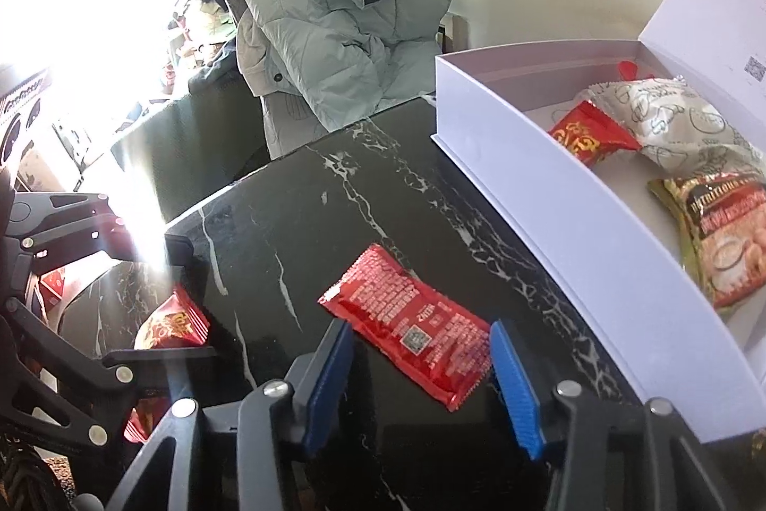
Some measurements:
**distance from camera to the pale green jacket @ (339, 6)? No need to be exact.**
530mm

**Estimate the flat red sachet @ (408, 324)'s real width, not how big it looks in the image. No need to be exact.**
34mm

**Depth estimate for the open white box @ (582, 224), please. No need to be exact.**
112mm

